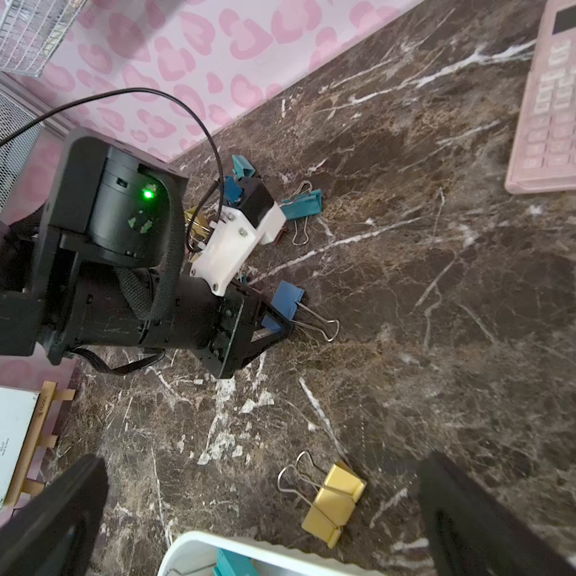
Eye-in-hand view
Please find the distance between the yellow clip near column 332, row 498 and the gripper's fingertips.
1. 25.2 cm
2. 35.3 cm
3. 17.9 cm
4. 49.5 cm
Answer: 3
